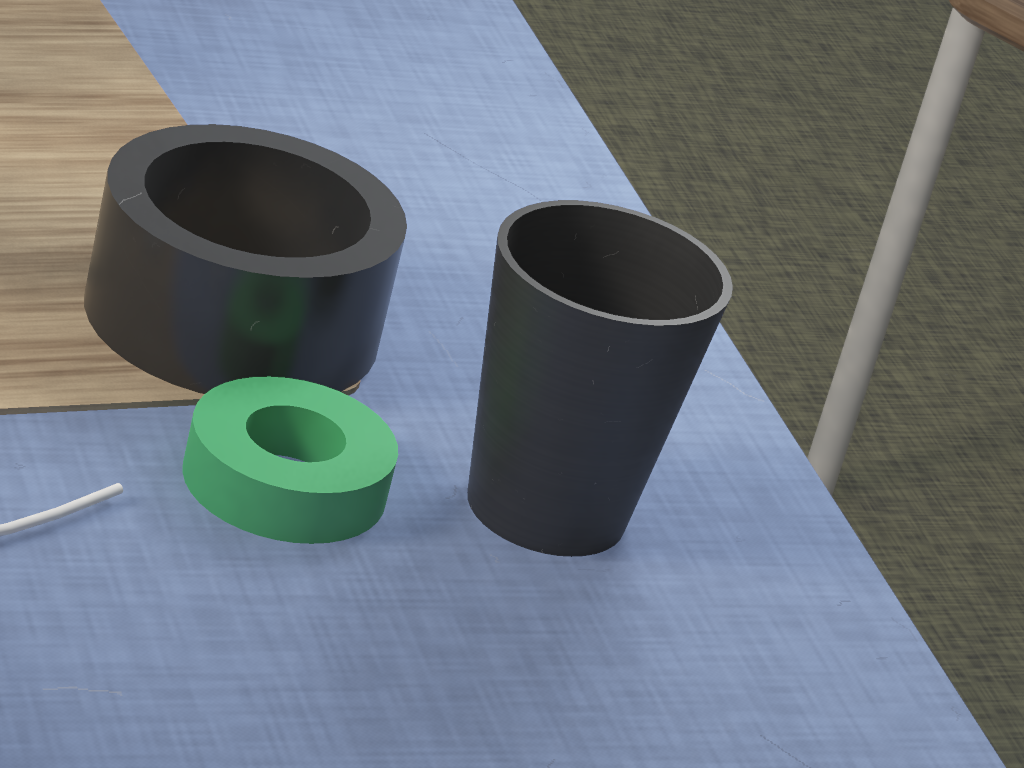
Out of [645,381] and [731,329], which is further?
[731,329]

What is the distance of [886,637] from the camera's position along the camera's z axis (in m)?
1.055

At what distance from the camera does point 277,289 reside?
1.063 m

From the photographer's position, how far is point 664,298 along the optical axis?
1060 mm

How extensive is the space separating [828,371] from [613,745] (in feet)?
6.225

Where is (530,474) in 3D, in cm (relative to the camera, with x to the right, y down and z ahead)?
(0.6, 2.8, 103.6)

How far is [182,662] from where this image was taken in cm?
96.0

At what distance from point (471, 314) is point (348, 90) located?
165mm

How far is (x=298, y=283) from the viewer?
106.4cm

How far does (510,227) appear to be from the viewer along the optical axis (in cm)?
103.1

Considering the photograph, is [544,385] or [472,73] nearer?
[544,385]

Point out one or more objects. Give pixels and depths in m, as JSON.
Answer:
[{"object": "cup", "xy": [585, 368], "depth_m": 1.007}]

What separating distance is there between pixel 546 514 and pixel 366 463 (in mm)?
58

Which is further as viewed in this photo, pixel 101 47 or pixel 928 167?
pixel 928 167

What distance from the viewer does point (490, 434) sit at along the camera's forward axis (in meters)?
1.042

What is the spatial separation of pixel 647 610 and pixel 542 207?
130 millimetres

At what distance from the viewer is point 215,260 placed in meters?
1.060

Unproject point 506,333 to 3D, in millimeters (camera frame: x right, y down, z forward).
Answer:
(-2, -15, 1020)
